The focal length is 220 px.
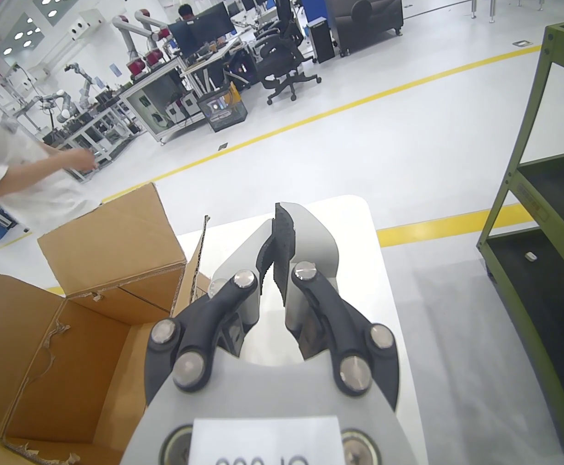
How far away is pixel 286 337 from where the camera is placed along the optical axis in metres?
0.36

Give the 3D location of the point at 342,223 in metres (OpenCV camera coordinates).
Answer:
(0.116, -0.016, 0.442)

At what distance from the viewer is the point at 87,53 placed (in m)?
4.15

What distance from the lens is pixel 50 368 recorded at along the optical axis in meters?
0.34

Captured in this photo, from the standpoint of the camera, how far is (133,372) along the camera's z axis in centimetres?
41.9

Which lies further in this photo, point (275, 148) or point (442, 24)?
point (442, 24)

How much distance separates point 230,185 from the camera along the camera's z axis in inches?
74.44

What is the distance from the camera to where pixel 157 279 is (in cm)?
32.9

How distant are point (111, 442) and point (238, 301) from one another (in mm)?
515

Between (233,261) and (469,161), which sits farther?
(469,161)

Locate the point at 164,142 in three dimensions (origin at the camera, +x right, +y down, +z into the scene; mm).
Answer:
(-1966, -1476, 3452)

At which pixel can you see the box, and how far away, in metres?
(107,243), 0.324 metres

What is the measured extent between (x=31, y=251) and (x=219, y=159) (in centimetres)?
340.8

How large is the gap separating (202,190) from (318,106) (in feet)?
4.68

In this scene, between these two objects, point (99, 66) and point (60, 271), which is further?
point (99, 66)

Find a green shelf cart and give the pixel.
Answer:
(533, 171)

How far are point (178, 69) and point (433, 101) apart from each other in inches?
124.68

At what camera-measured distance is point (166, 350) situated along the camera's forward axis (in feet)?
0.21

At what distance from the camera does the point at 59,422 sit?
1.063 feet
